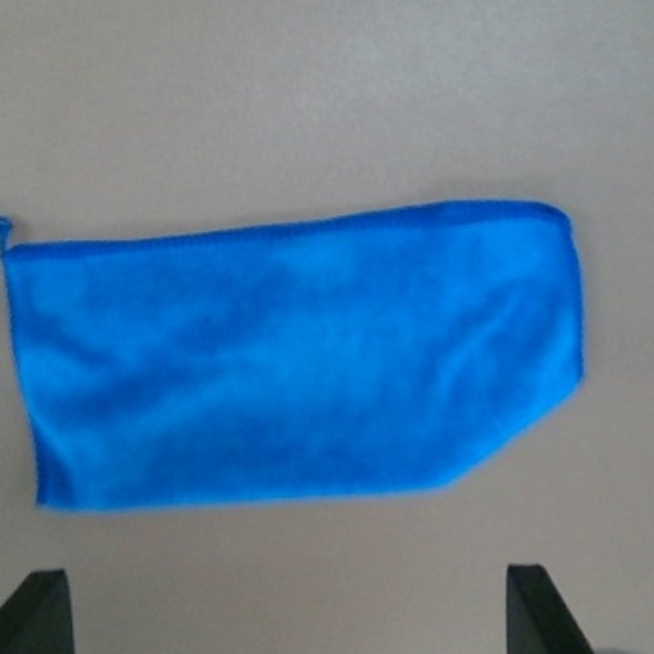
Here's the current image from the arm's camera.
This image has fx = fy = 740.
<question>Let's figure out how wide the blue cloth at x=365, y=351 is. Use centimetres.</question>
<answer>15.1 cm</answer>
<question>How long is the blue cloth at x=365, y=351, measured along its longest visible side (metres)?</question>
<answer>0.296 m</answer>
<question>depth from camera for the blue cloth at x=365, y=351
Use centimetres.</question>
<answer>39.1 cm</answer>
